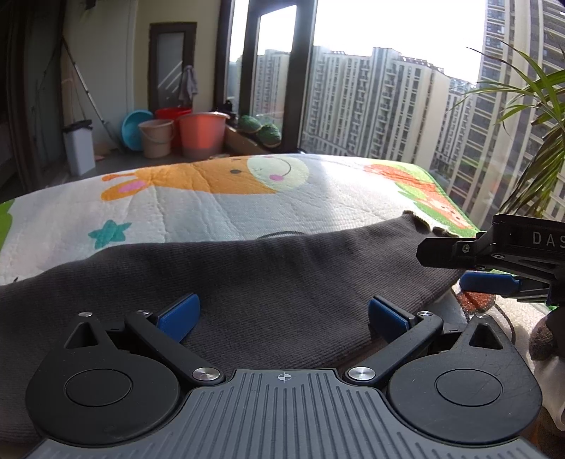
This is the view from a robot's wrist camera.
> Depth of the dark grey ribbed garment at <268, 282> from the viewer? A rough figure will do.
It's 16 centimetres away.
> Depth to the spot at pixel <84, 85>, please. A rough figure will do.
148 centimetres.
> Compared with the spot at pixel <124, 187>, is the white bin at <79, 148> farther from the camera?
Yep
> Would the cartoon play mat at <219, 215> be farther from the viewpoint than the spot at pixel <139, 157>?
Nope
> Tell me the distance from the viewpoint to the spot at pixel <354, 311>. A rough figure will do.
15 centimetres, roughly.
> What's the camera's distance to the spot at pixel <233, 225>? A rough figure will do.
24 centimetres or so.
